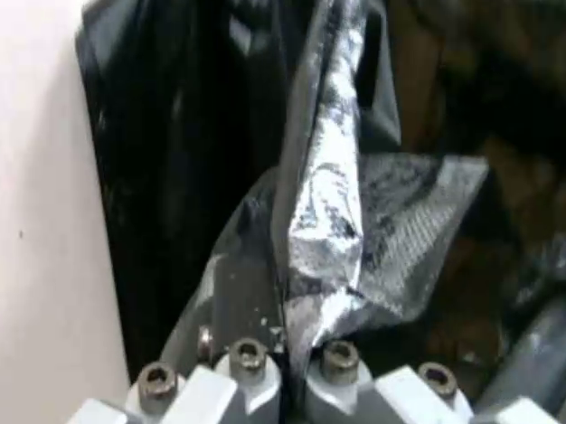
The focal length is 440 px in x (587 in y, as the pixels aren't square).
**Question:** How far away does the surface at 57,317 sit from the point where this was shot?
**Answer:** ~346mm.

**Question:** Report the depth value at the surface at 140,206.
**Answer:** ~316mm.

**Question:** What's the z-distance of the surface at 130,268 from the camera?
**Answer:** ~329mm.

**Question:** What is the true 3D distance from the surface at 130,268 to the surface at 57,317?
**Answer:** ~80mm.

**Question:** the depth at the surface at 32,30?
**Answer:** ~279mm.

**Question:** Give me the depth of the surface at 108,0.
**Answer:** ~278mm.

